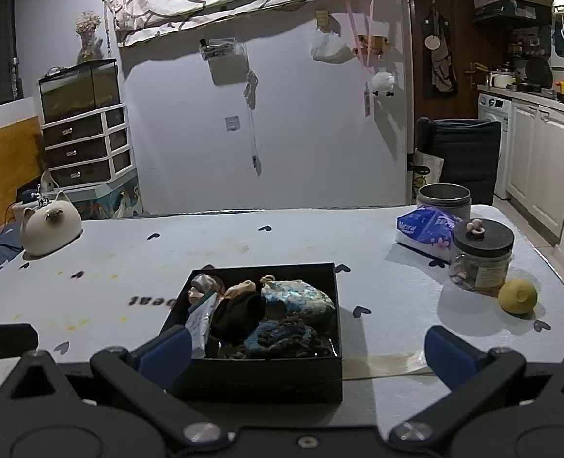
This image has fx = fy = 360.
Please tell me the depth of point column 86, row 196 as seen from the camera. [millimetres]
1275
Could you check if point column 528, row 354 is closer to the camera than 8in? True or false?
false
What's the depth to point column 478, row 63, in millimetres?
2792
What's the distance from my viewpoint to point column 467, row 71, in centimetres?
293.4
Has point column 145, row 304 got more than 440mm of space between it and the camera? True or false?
true
